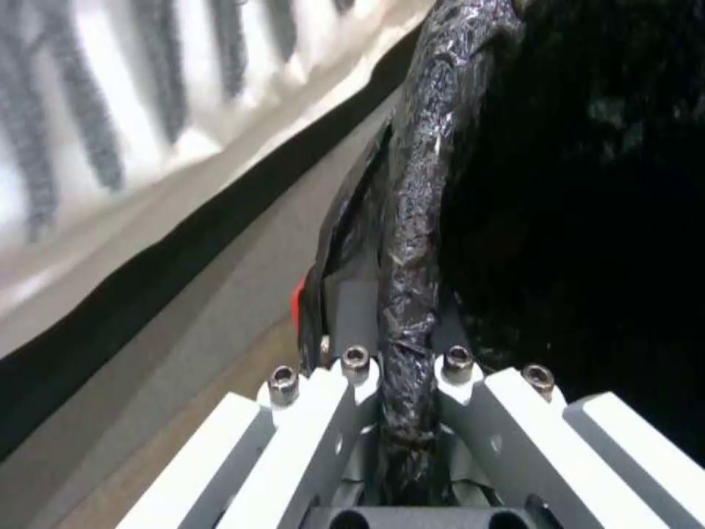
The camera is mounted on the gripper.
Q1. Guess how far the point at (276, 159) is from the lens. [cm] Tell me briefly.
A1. The estimated depth of the point at (276, 159) from the camera is 40.1 cm.

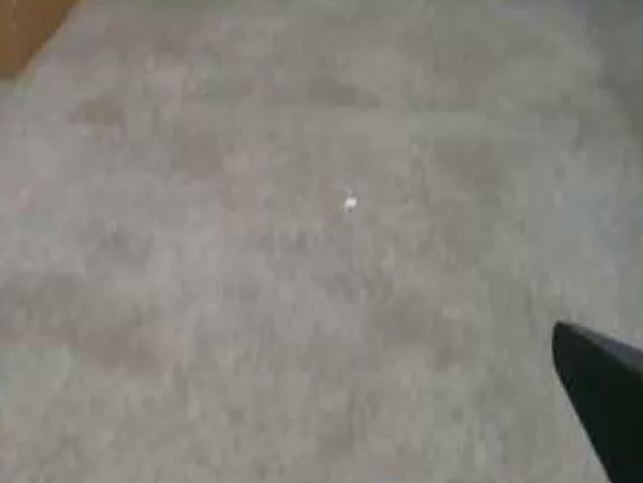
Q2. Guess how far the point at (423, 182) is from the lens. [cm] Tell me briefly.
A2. The estimated depth of the point at (423, 182) from the camera is 64.9 cm.

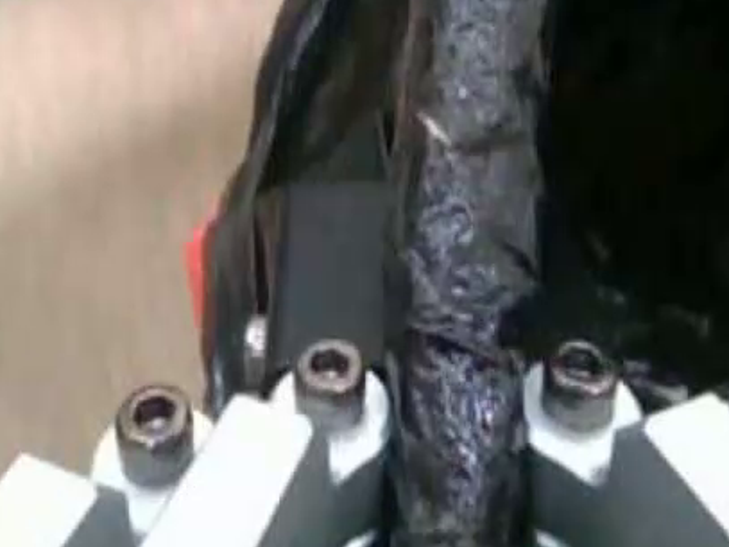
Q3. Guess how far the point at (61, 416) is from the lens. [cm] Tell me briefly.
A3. The estimated depth of the point at (61, 416) from the camera is 39.8 cm.

